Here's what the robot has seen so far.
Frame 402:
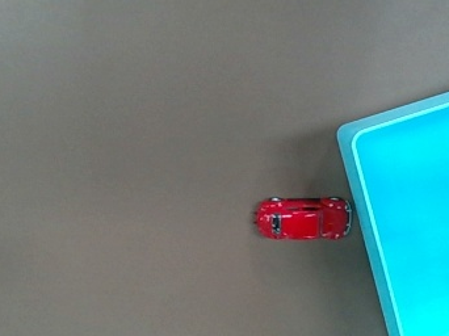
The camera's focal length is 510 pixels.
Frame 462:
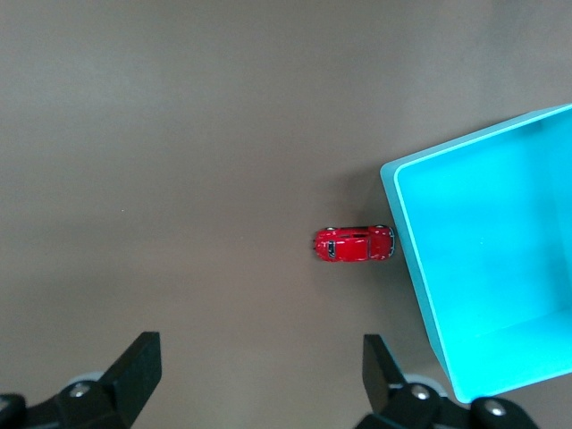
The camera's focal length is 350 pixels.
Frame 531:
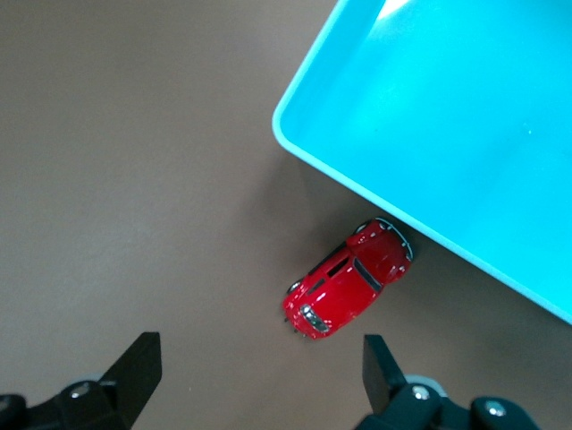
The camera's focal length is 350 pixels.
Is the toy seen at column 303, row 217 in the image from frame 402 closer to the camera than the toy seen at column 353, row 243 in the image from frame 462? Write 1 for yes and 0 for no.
0
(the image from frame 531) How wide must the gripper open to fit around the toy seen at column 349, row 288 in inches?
1.8in
